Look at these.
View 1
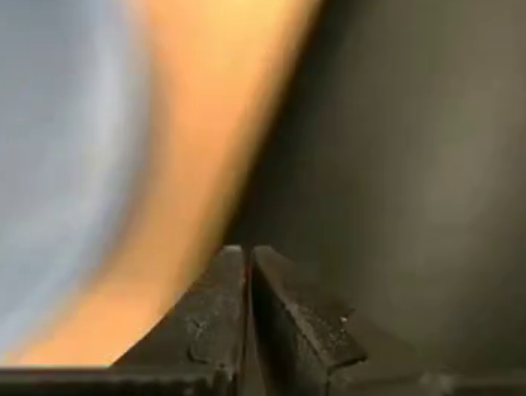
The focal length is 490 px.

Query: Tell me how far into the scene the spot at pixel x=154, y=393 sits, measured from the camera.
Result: 3.5cm.
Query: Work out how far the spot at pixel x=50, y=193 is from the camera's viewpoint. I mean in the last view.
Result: 18.6cm.
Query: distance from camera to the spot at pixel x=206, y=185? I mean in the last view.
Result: 18.2cm.
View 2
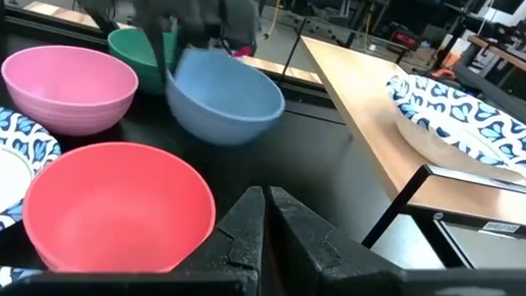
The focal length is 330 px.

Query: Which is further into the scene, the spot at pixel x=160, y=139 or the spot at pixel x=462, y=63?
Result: The spot at pixel x=462, y=63.
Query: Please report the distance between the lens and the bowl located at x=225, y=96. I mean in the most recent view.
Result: 48.3cm.
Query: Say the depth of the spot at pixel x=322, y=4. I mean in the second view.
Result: 372.8cm.
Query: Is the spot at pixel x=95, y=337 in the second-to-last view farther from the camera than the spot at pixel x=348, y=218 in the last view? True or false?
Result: False.
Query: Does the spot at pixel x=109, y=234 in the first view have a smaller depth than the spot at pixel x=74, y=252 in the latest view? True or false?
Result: True.
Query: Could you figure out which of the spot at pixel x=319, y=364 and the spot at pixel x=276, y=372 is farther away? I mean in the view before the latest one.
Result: The spot at pixel x=276, y=372.
